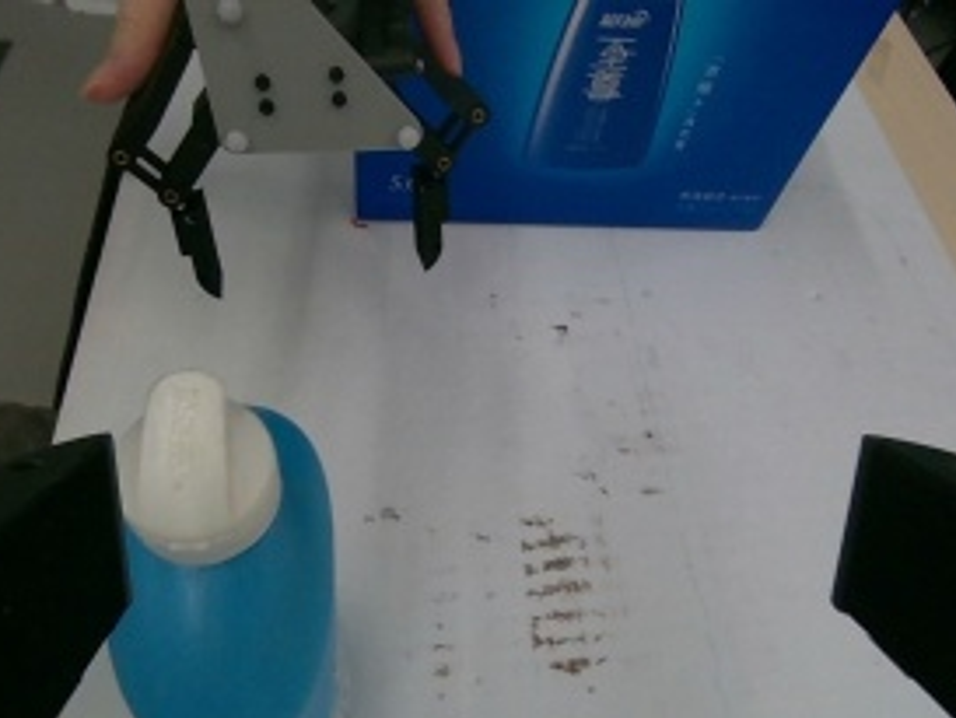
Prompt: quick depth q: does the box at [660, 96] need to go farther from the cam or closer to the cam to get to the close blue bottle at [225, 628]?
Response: Closer.

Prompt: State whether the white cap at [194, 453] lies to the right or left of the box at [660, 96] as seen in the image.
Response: Left.

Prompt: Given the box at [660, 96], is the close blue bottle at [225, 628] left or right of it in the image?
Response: Left.

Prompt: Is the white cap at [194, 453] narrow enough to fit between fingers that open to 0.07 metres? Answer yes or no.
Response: Yes.

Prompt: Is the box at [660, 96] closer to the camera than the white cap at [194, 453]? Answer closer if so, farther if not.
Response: Farther.

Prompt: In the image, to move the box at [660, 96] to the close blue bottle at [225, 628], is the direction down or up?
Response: Down.

